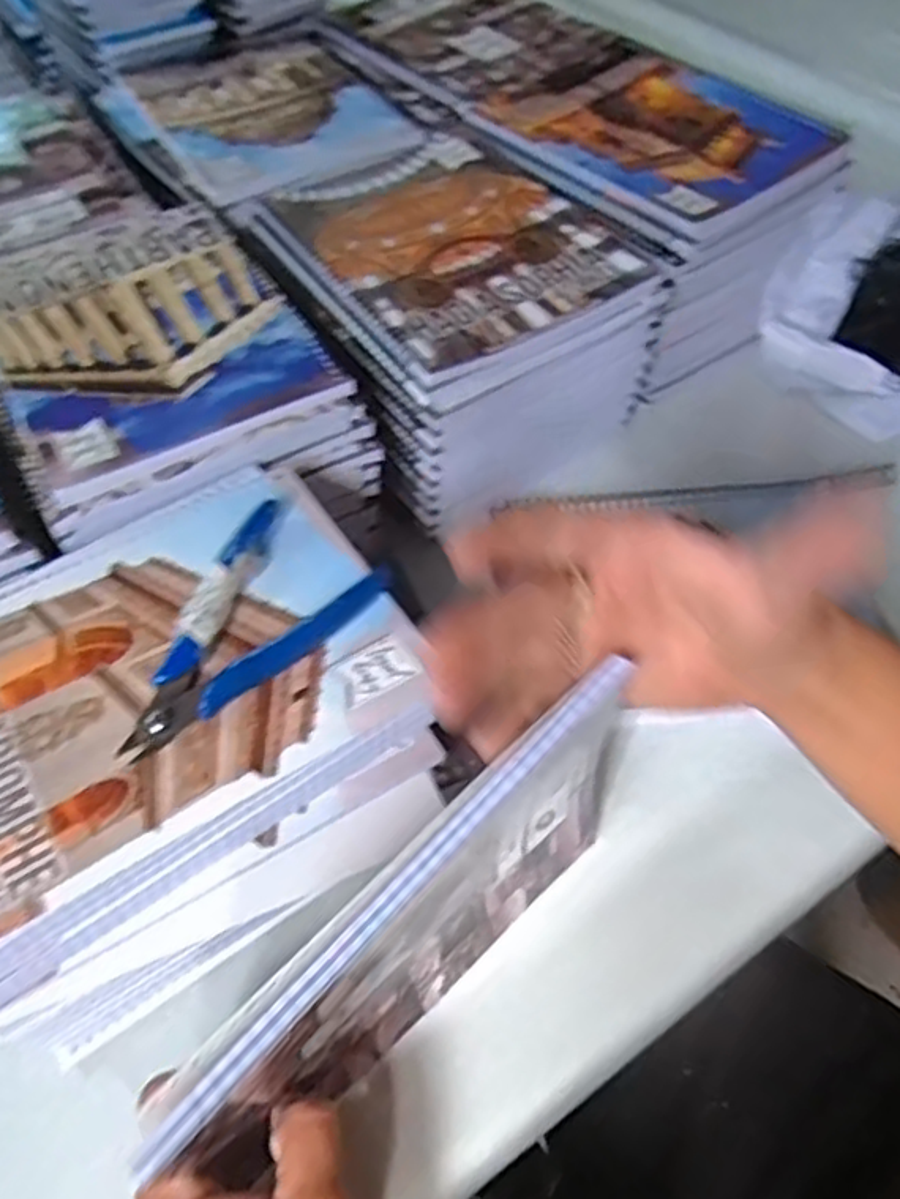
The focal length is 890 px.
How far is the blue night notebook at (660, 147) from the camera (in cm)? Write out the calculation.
Opposite edges: (477, 105), (844, 154)
True span ~ 23.1 cm
Span in the image = sqrt((844 - 477)**2 + (154 - 105)**2) = 370 px
Depth = focal length * true span / span in the image = 890 * 23.1 / 370 = 55.6 cm
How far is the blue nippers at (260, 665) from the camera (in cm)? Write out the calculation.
Opposite edges: (117, 757), (388, 573)
True span ~ 12.8 cm
Span in the image = sqrt((388 - 117)**2 + (757 - 573)**2) = 328 px
Depth = focal length * true span / span in the image = 890 * 12.8 / 328 = 34.7 cm
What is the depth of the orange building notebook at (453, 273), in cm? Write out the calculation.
Opposite edges: (242, 216), (667, 297)
True span ~ 24.1 cm
Span in the image = sqrt((667 - 242)**2 + (297 - 216)**2) = 433 px
Depth = focal length * true span / span in the image = 890 * 24.1 / 433 = 49.5 cm
